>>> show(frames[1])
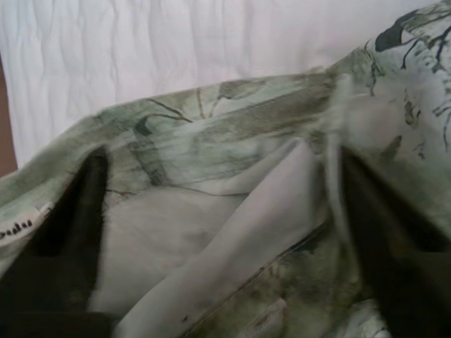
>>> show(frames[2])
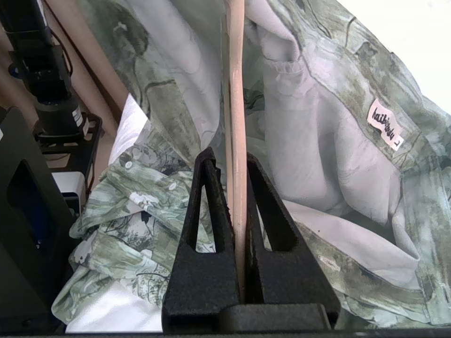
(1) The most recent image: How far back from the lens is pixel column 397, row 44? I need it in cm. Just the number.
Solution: 48.6
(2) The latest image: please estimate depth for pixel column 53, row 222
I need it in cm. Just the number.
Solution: 41.4
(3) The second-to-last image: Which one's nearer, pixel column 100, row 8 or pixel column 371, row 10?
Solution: pixel column 371, row 10
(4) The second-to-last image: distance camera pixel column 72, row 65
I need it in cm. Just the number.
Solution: 41.3
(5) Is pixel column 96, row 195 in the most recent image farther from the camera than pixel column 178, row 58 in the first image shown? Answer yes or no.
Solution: yes
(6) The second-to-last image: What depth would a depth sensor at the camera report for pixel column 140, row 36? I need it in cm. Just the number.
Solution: 30.9
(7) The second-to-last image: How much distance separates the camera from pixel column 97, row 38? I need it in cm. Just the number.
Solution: 35.9
